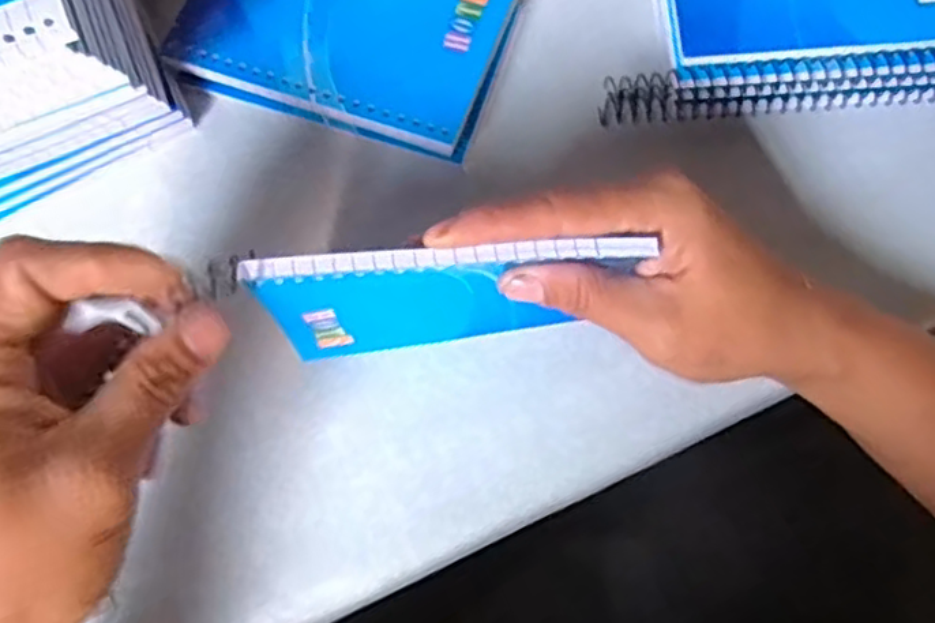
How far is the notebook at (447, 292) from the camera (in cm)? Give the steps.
Edges: (235, 278), (659, 251)
Actual size ≈ 14.9 cm
Size in the image = sqrt((659 - 235)^2 + (278 - 251)^2) = 425 px
Focal length ≈ 820 px
Distance = focal length * actual size / size in the image = 820 * 14.9 / 425 = 28.7 cm
